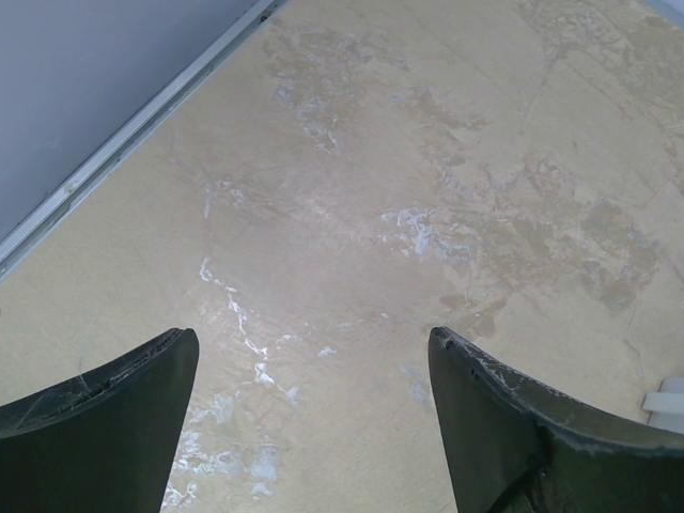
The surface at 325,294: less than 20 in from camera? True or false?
true
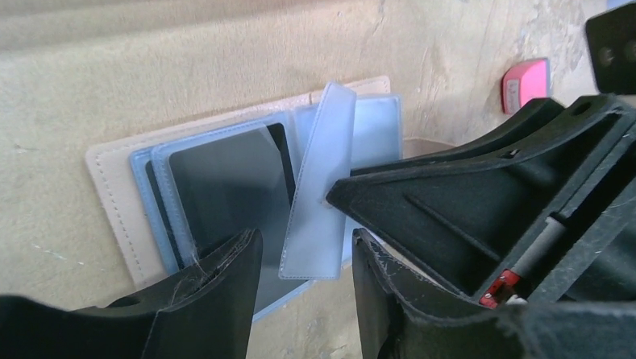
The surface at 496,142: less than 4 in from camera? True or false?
false
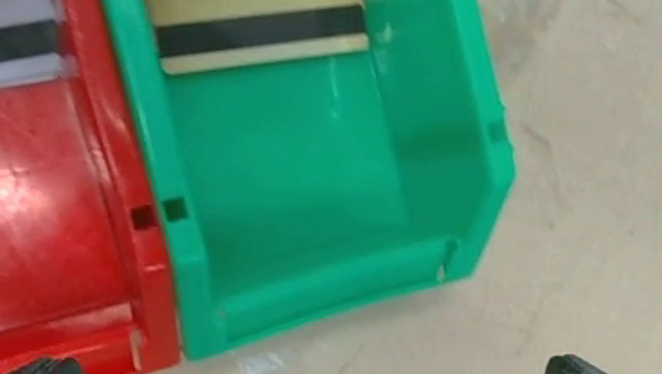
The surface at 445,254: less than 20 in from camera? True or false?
true
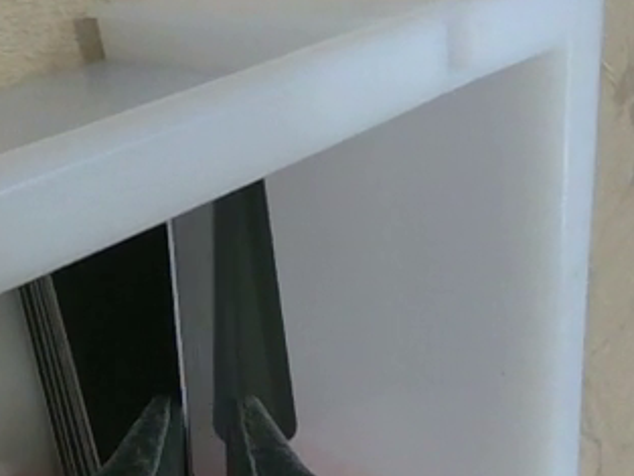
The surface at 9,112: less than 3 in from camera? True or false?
false
